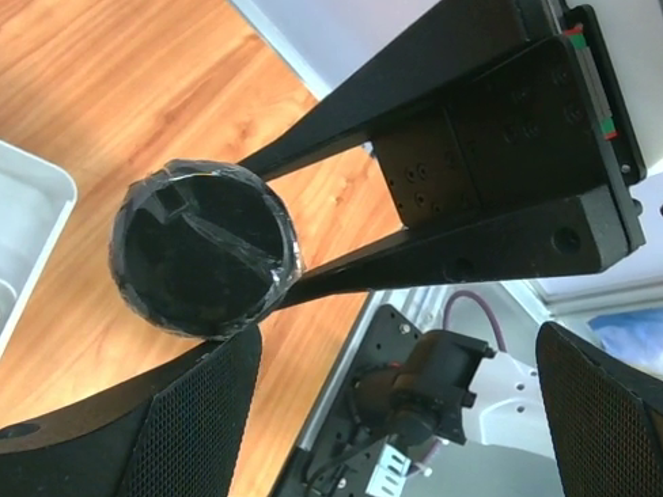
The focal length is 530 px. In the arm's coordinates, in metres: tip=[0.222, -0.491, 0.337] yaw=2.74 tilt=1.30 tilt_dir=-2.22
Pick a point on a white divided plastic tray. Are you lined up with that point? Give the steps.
White divided plastic tray: at (15, 197)
Spot straight below the gripper: (95, 398)
Gap right in the image: about -0.077 m
Gap up in the image: about 0.130 m
Image right, in the arm's axes = (cos(yaw), sin(yaw)) = (cos(2.74), sin(2.74)) = (-0.920, 0.391)
Image up, in the arm's axes = (-sin(yaw), cos(yaw)) = (-0.391, -0.920)
Move = gap right * image right + gap up * image up = -0.077 * (-0.920, 0.391) + 0.130 * (-0.391, -0.920) = (0.020, -0.150) m
Goal = tip + move = (0.222, -0.491) + (0.020, -0.150) = (0.242, -0.641) m
Distance to move = sqrt(0.020^2 + (-0.150)^2) = 0.151 m
Lined up (within 0.02 m)? 0.151 >= 0.02, so no
